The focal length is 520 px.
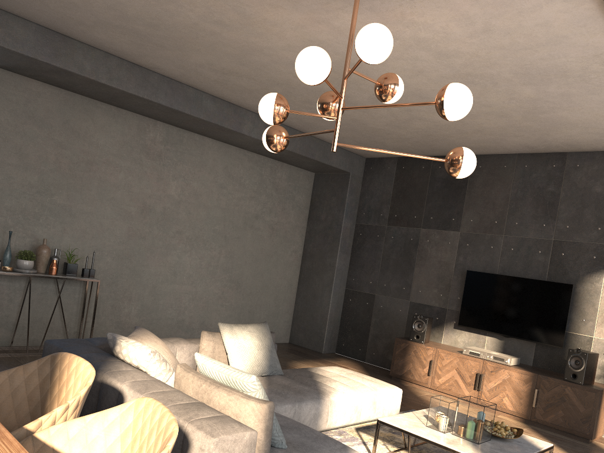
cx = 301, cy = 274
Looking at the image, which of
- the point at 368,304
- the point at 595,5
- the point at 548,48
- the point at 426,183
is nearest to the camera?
the point at 595,5

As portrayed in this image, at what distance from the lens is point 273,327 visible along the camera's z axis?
8.12m

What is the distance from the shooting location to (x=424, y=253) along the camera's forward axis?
23.5 ft

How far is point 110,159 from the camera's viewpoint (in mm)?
5919

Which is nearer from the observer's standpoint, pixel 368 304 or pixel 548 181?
pixel 548 181

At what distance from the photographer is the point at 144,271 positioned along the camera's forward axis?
641cm

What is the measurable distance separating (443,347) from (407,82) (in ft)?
11.0

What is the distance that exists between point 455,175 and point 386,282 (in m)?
4.46

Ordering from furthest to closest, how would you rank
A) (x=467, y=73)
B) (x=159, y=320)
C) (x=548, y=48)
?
(x=159, y=320), (x=467, y=73), (x=548, y=48)

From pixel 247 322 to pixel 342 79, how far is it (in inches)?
199

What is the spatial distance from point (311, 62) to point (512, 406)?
454 cm

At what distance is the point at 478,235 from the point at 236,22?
4.13 metres

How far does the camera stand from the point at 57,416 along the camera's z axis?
188 cm

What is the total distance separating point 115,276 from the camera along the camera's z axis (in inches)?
242

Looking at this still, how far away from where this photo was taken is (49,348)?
346 centimetres

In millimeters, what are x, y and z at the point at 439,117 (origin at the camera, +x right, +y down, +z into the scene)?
(1441, -1638, 5450)

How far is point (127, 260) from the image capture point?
6.23m

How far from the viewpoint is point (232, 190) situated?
720 cm

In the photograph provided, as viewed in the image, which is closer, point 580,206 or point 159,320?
point 580,206

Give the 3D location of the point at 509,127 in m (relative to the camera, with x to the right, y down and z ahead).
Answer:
(2.16, -1.53, 5.42)

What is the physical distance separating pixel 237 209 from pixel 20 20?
346cm

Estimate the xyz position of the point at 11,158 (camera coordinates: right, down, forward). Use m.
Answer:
(-2.90, -1.15, 5.20)
